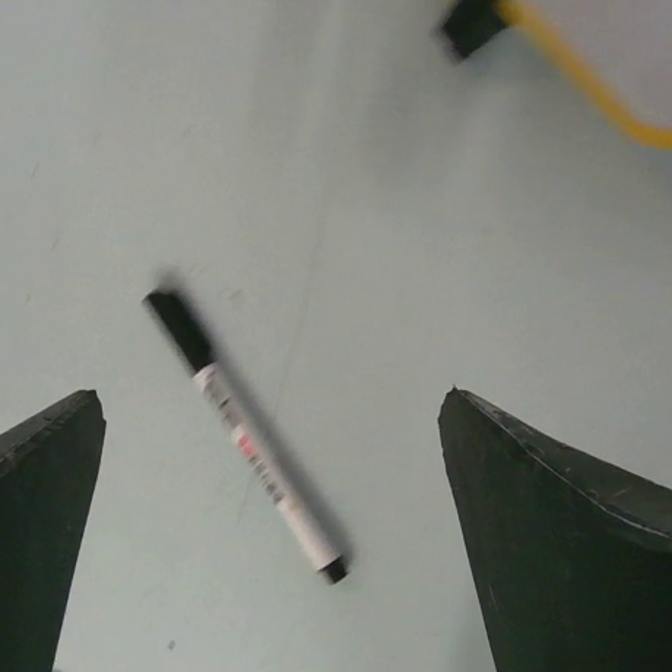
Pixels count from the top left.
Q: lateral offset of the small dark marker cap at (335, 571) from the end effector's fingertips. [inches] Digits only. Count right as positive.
1
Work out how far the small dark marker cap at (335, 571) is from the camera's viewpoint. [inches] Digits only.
9
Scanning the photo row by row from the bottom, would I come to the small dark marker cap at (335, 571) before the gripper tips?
yes
